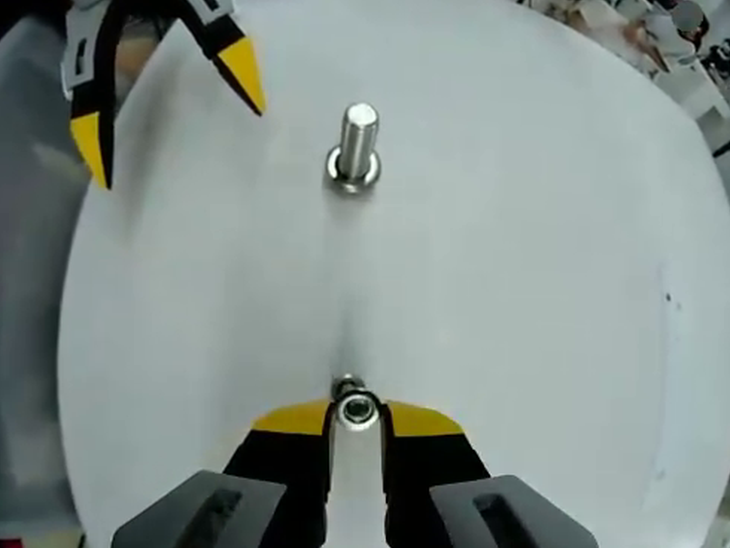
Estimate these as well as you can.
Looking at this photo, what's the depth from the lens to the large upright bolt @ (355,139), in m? about 0.156 m
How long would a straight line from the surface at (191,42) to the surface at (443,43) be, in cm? about 26.8 cm
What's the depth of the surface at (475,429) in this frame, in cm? about 18.2 cm
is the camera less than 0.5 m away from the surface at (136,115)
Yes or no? yes
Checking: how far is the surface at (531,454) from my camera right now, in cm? about 18.2 cm
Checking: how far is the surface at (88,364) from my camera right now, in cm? about 15.5 cm
